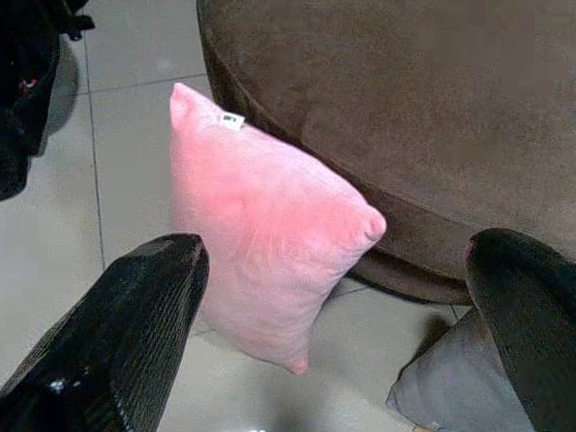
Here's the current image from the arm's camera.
How much farther from the camera is the pink pillow at 267,254 than the spot at 53,355? Tell me briefly.
Answer:
36.1 cm farther.
Is the spot at 543,266 or the spot at 498,40 the nearer one? Answer in a sentence.
Answer:
The spot at 543,266 is closer.
how far is the pink pillow at 267,254 from the spot at 543,266 in real life
Answer in a sentence.
Answer:
I get 35.3 cm.
Which is nearer to us in this shot, the spot at 437,360 or the spot at 311,156? Tell me briefly.
Answer:
Going with the spot at 311,156.
Depth to the spot at 232,215, please. Tell me briefly.
Answer:
42.9 cm from the camera.
How far is the spot at 493,85 from where the picture was taken? Tell me briefly.
Answer:
Approximately 41.7 cm.
If I drew a straight line from the spot at 232,215 to the spot at 498,40, how long would it be? Tell me briefly.
Answer:
33.8 cm
